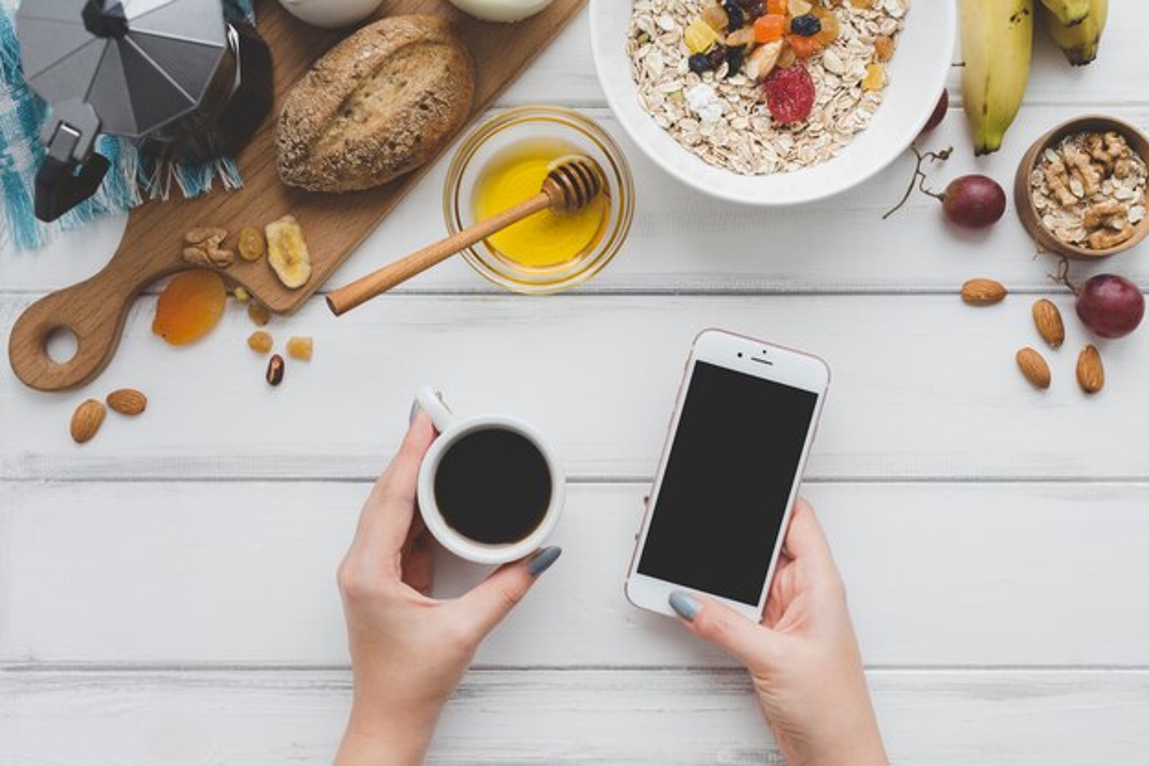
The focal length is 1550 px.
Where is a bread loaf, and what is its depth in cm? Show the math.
Position in the image: (375, 105)
Endpoints: (279, 175), (463, 45)
Span in the image = sqrt((463 - 279)^2 + (175 - 45)^2) = 225 px
True span ≈ 10.7 cm
Depth = focal length * true span / span in the image = 1550 * 10.7 / 225 = 73.7 cm
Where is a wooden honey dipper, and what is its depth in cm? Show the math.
Position in the image: (555, 197)
Endpoints: (331, 307), (599, 171)
Span in the image = sqrt((599 - 331)^2 + (307 - 171)^2) = 301 px
True span ≈ 14.5 cm
Depth = focal length * true span / span in the image = 1550 * 14.5 / 301 = 74.7 cm
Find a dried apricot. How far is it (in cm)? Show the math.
Position in the image: (189, 307)
Endpoints: (160, 337), (219, 276)
Span in the image = sqrt((219 - 160)^2 + (337 - 276)^2) = 85 px
True span ≈ 4.2 cm
Depth = focal length * true span / span in the image = 1550 * 4.2 / 85 = 76.6 cm
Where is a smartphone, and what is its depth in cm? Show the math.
Position in the image: (729, 474)
Endpoints: (670, 614), (769, 346)
Span in the image = sqrt((769 - 670)^2 + (614 - 346)^2) = 286 px
True span ≈ 13.9 cm
Depth = focal length * true span / span in the image = 1550 * 13.9 / 286 = 75.3 cm
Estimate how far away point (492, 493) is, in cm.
72.2
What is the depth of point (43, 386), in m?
0.769
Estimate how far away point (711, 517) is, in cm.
75.0
